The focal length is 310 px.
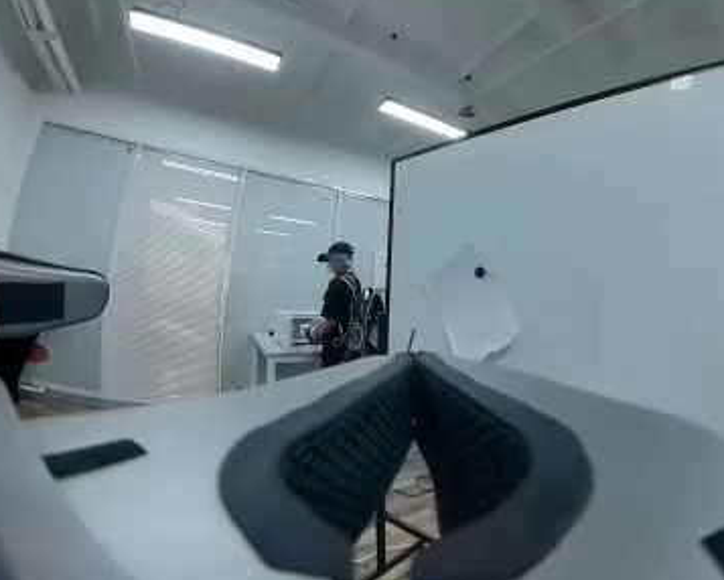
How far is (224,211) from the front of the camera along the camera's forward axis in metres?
3.18

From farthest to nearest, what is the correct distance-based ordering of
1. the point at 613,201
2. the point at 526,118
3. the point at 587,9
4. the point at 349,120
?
the point at 349,120
the point at 587,9
the point at 526,118
the point at 613,201

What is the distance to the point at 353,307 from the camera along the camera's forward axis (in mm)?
2292

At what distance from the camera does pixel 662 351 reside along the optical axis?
1.599 ft

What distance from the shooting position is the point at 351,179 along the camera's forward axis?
12.727 feet

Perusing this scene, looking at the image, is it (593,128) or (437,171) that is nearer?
(593,128)

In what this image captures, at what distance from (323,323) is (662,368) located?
206.3 cm

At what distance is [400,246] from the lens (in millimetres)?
1074

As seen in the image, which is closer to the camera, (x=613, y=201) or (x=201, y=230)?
(x=613, y=201)

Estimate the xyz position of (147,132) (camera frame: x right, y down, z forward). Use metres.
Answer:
(-2.387, -1.503, 2.733)

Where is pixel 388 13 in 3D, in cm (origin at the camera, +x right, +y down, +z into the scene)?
(16.8, -272.0, 224.0)

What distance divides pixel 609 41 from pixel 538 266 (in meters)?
3.55

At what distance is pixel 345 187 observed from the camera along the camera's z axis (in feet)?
12.59

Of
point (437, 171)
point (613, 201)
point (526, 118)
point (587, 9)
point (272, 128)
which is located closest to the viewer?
point (613, 201)

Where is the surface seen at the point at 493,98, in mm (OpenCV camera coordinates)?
(1766, -2544, 3322)

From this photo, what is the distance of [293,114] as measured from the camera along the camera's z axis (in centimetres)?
342.7

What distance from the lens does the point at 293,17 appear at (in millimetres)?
2208

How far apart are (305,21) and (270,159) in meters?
1.60

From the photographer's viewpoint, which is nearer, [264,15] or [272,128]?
[264,15]

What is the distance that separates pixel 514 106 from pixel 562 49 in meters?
1.22

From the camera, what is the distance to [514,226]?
29.58 inches

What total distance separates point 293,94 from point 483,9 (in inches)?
100.24

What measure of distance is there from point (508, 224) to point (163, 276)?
10.736 ft
